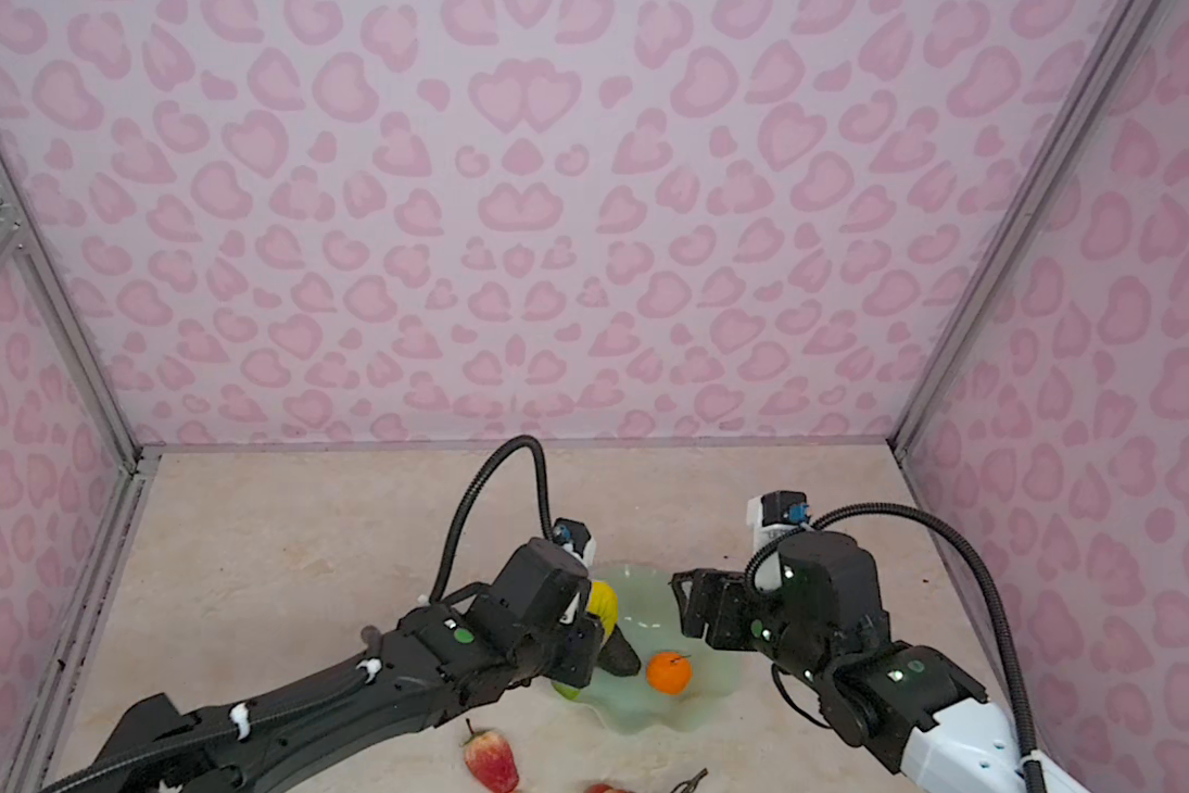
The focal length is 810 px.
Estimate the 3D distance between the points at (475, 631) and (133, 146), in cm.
70.2
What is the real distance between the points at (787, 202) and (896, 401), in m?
0.40
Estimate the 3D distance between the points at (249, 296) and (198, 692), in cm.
51.2
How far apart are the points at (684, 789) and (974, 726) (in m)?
0.36
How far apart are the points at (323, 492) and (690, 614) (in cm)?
63.8
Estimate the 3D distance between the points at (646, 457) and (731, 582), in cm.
53.7
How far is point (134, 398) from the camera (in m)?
1.20
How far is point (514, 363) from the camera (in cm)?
116.4
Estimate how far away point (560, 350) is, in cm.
114.1
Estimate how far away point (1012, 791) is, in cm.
49.3
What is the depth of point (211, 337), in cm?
112.0
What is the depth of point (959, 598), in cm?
109.0
